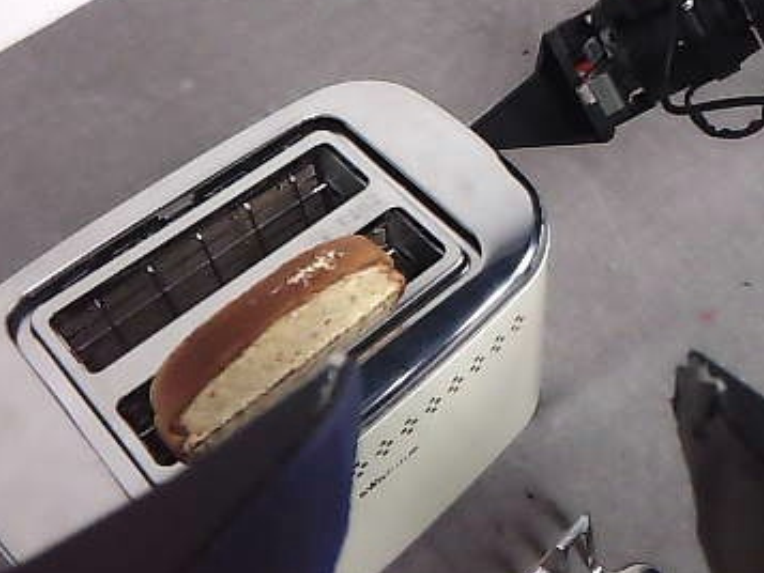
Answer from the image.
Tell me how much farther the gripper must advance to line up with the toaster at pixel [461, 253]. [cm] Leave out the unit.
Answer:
26.9
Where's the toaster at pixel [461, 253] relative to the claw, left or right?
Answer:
left
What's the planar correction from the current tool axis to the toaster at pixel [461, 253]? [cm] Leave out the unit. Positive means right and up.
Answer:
(-2.6, -10.0)
